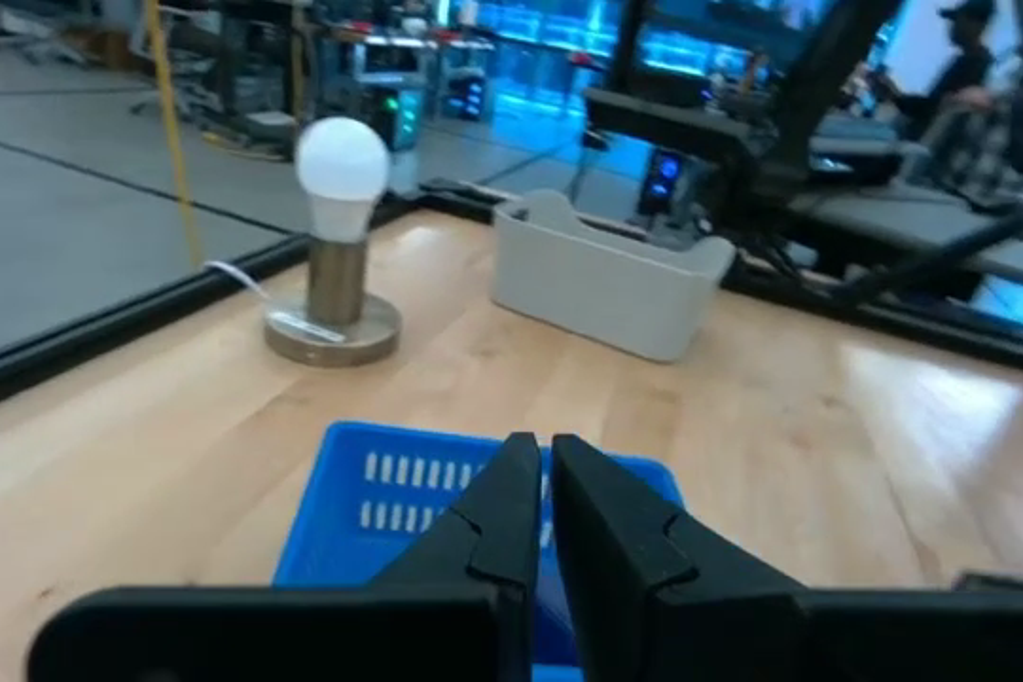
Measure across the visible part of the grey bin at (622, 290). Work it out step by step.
True size ≈ 17.8 cm
Edge pixels: (497, 246), (707, 305)
Apparent size = √((707 − 497)² + (305 − 246)²) = 218 px
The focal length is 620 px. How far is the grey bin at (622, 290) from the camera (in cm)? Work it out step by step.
Distance = focal length × true size ÷ apparent size = 620 × 17.8 ÷ 218 = 50.6 cm
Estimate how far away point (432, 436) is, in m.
0.274
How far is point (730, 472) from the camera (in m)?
0.387
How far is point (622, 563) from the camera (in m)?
0.067
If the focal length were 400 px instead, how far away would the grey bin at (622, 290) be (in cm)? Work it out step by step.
Distance = focal length × true size ÷ apparent size = 400 × 17.8 ÷ 218 = 32.7 cm
